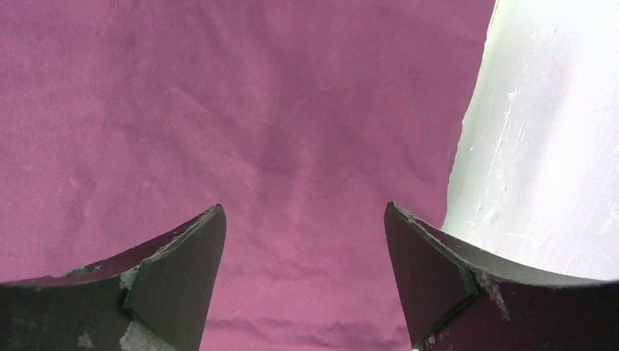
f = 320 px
I'd like the distance from the camera to pixel (618, 197). In mm, please. Tell me briefly.

The distance between the lens and pixel (618, 197) is 190 millimeters.

What's the depth to pixel (250, 146), in mm? Tell me briefly.

Pixel (250, 146) sits 214 millimeters from the camera.

Need the closer of pixel (366, 25) and pixel (68, 71) to the camera. Tell me briefly.

Of pixel (366, 25) and pixel (68, 71), the shallower in depth is pixel (68, 71).

Would you say pixel (482, 308) is behind pixel (238, 61), depth-wise, from the camera's view? (yes/no)

No.

What distance separates pixel (204, 205) from the camera, in mm? Tell me briefly.

Pixel (204, 205) lies at roughly 212 millimeters from the camera.

Estimate the real-world distance between pixel (250, 146) and pixel (482, 308). In mm, please. Tell me briefly.

The real-world distance between pixel (250, 146) and pixel (482, 308) is approximately 173 millimeters.

